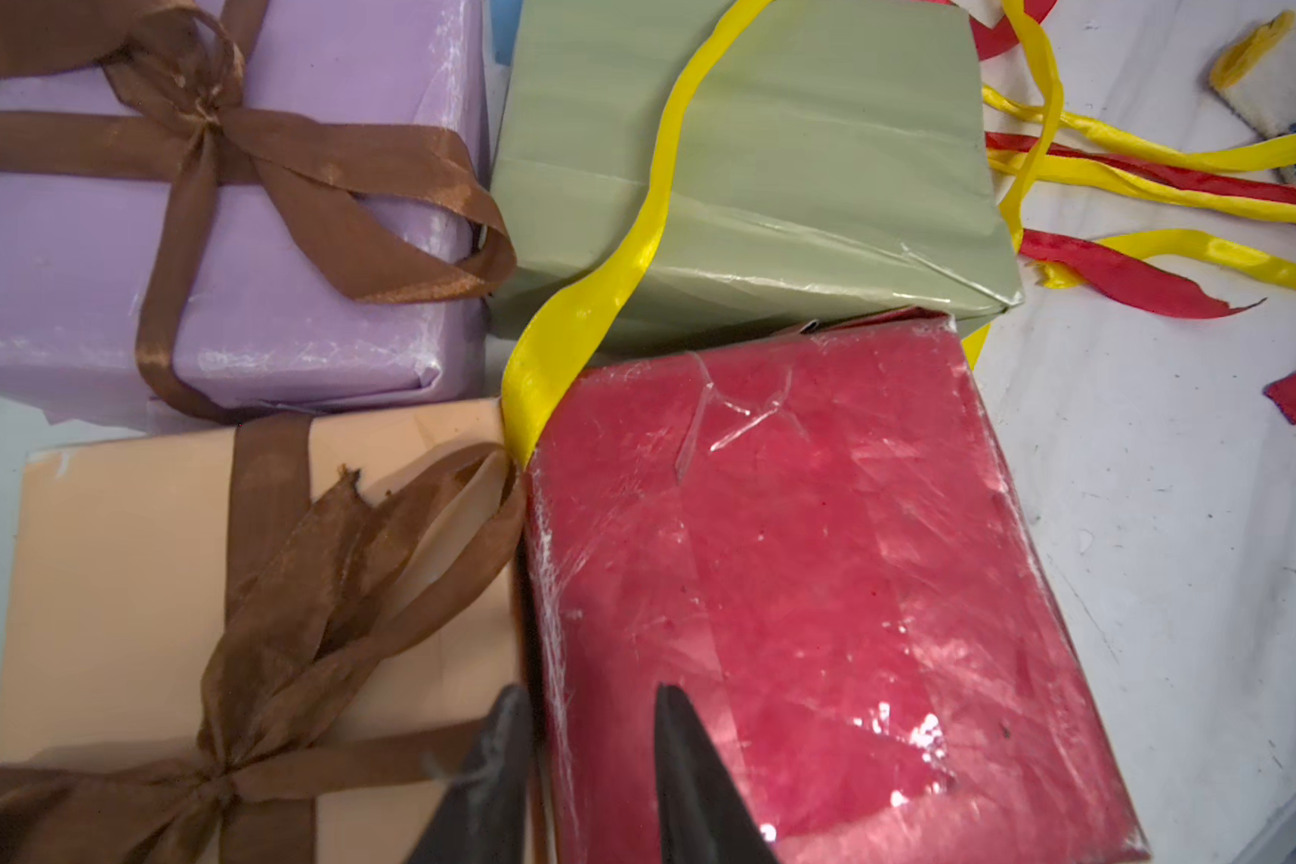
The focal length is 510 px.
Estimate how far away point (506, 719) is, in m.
0.112
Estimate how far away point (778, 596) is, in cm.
12.5
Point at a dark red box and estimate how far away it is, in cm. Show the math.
Pixel: (785, 553)
Endpoints: (542, 649), (1050, 591)
Size in the image = √((1050 - 542)² + (649 - 591)²) = 511 px
True size ≈ 13.0 cm
Distance = focal length · true size / size in the image = 510 · 13.0 / 511 = 13.0 cm
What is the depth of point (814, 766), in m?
0.116
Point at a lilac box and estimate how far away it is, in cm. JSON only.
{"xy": [19, 326], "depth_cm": 12.7}
